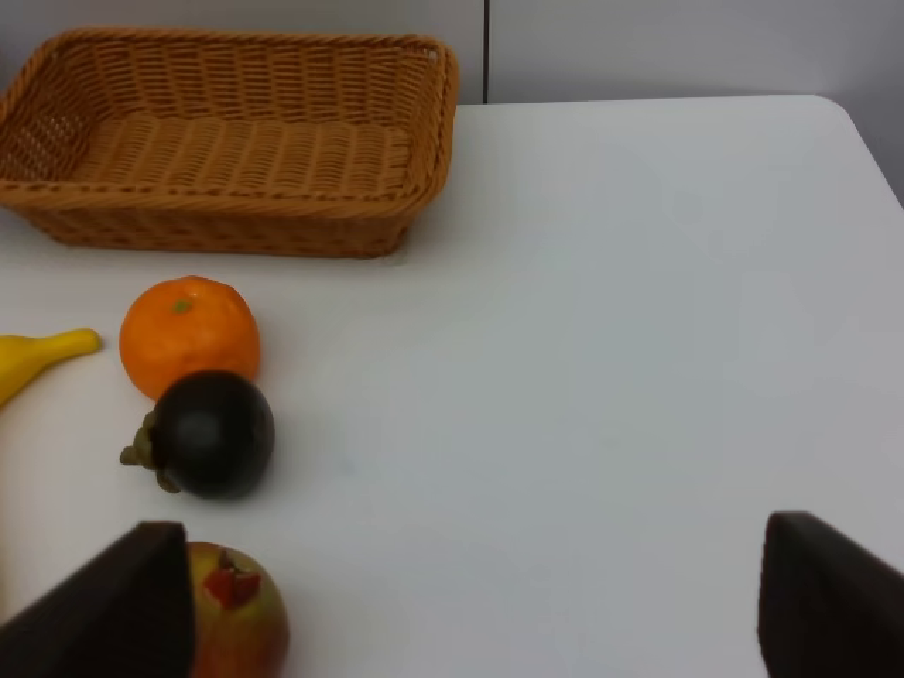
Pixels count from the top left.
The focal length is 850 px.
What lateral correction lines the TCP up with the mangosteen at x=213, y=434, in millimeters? 112 mm to the left
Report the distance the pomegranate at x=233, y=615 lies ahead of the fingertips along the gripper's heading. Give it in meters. around 0.159 m
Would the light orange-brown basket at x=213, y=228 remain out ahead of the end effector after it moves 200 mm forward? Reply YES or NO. YES
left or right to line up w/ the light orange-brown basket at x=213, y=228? left
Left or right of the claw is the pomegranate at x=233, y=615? left
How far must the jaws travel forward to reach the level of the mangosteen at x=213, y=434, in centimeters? around 25.0 cm
